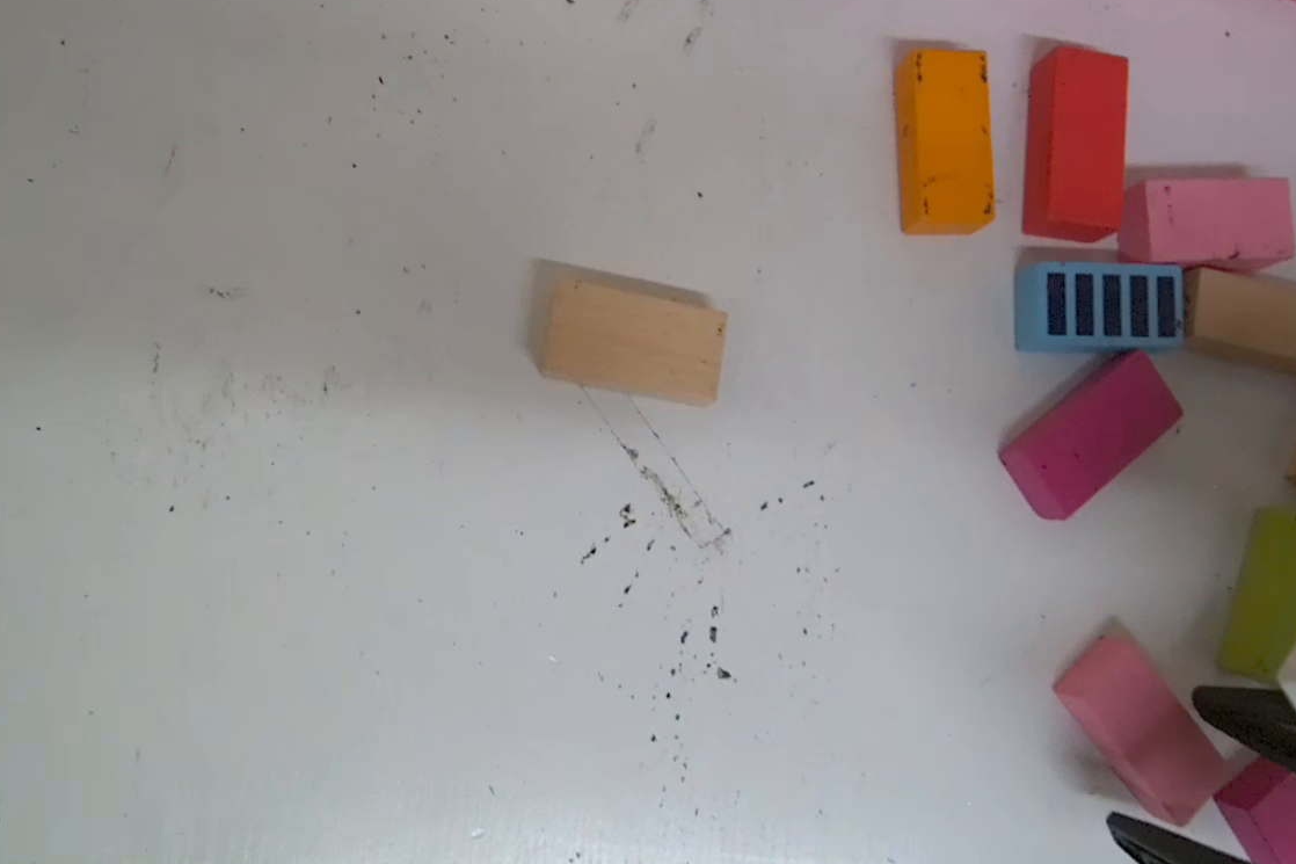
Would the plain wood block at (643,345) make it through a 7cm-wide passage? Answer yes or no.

Yes.

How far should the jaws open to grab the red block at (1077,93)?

3.3cm.

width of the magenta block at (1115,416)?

3.2cm.

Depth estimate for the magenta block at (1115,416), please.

27.4cm.

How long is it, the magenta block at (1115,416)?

6.3cm.

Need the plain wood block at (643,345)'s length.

5.8cm.

